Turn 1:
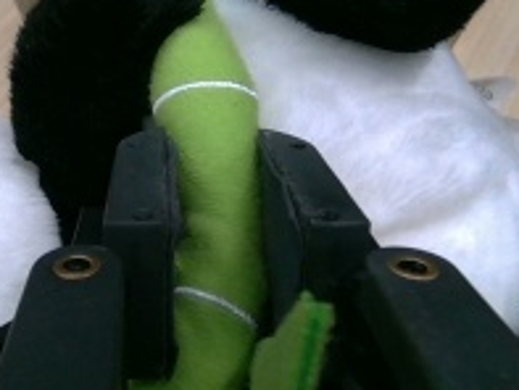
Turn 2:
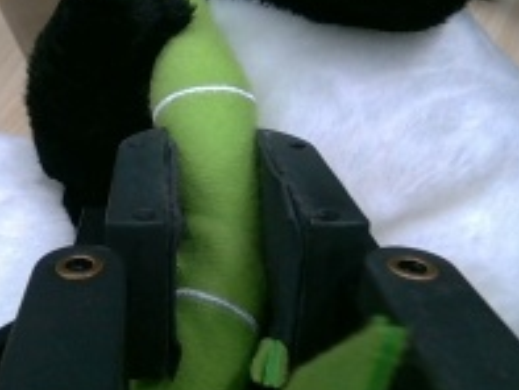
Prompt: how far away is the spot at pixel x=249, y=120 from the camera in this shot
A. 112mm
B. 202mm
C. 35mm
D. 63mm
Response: A.

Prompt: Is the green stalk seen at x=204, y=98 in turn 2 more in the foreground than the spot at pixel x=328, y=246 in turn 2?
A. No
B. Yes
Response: A.

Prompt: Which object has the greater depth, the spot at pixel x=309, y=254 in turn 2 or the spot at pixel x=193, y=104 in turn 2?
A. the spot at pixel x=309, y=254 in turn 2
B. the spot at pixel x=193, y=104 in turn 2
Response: B.

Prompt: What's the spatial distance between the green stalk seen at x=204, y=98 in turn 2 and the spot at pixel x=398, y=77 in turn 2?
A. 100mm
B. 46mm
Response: B.

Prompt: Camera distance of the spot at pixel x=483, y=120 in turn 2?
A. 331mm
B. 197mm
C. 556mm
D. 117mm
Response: D.

